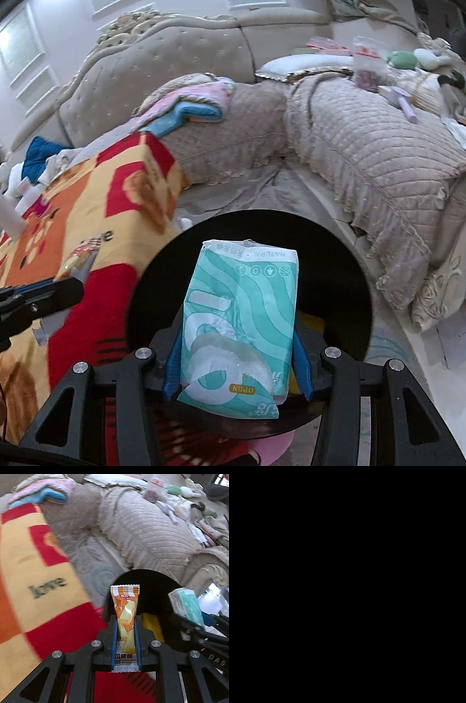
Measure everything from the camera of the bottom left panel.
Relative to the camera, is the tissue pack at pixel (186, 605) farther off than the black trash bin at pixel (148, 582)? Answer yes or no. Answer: no
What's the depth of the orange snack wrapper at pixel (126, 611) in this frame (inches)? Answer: 4.6
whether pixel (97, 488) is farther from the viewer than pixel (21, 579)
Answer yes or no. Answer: yes
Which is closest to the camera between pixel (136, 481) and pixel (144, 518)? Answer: pixel (144, 518)
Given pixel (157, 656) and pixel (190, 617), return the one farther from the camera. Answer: pixel (190, 617)
